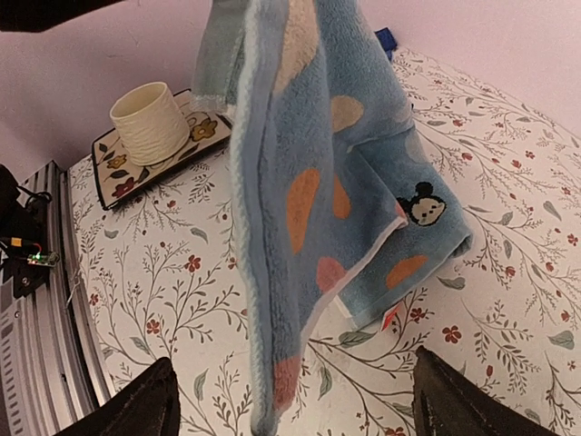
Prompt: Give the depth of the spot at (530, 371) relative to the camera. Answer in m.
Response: Approximately 0.186 m

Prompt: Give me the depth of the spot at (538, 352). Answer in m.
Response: Approximately 0.194 m

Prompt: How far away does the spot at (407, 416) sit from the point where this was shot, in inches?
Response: Approximately 7.5 in

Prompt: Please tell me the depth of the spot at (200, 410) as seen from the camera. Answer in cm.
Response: Approximately 21.3 cm

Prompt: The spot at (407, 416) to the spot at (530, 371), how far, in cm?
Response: Approximately 11.8 cm

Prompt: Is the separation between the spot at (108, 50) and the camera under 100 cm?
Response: Yes

